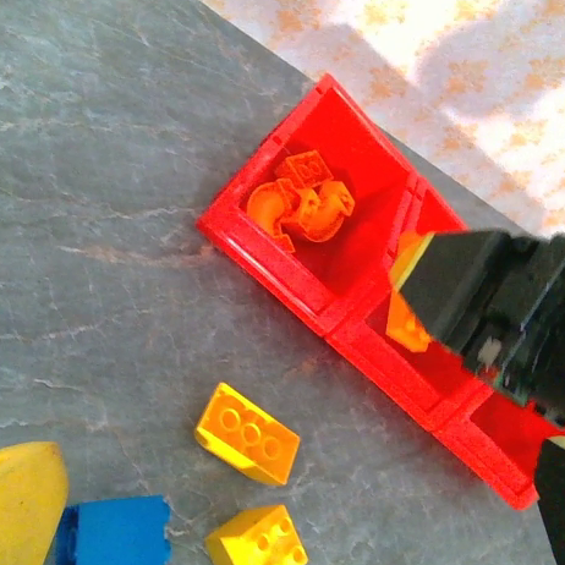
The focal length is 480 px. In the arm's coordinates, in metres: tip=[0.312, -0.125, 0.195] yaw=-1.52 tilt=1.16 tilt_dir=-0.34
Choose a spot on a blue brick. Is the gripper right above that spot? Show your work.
Blue brick: pixel (114, 536)
Spot straight below the gripper: (33, 530)
Offset right in the picture: about 0.025 m
Offset up in the picture: about -0.003 m
Picture right, in the arm's axes = (cos(yaw), sin(yaw)) = (cos(-1.52), sin(-1.52)) = (0.051, -0.999)
Picture up, in the arm's axes = (-sin(yaw), cos(yaw)) = (0.999, 0.051)
Move = offset right * picture right + offset up * picture up = 0.025 * (0.051, -0.999) + (-0.003) * (0.999, 0.051) = (-0.002, -0.025) m
Goal = tip + move = (0.312, -0.125) + (-0.002, -0.025) = (0.310, -0.150) m
Distance to move = sqrt((-0.002)^2 + (-0.025)^2) = 0.025 m
Lined up (within 0.02 m)? 0.025 >= 0.02, so no
